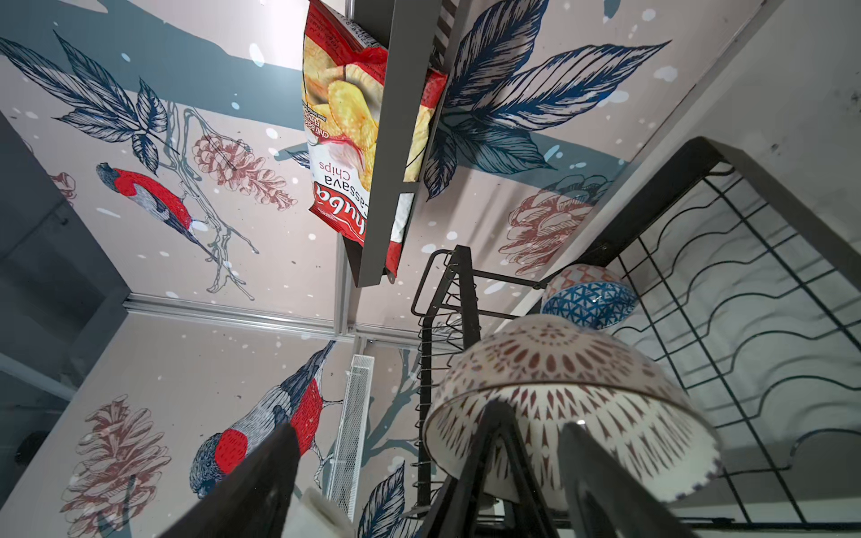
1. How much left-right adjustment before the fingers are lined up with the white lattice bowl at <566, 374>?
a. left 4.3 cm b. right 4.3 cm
b. right 4.3 cm
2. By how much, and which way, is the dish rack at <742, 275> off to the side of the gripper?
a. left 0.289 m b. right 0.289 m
b. right 0.289 m
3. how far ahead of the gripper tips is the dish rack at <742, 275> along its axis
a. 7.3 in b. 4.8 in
a. 7.3 in
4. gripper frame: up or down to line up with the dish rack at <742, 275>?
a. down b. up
a. down
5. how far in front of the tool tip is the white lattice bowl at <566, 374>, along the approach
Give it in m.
0.009 m
